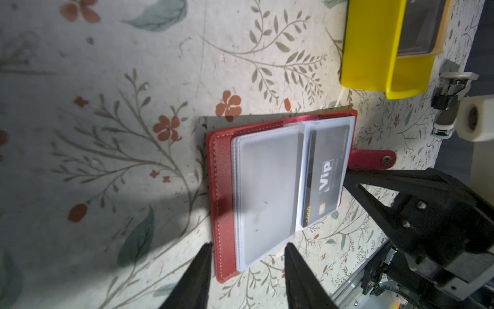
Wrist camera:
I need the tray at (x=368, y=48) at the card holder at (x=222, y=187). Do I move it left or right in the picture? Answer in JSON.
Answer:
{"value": "left"}
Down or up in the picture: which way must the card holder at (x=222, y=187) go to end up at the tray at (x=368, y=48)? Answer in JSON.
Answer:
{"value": "up"}
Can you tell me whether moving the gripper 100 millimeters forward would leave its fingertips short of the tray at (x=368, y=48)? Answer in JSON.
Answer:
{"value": false}
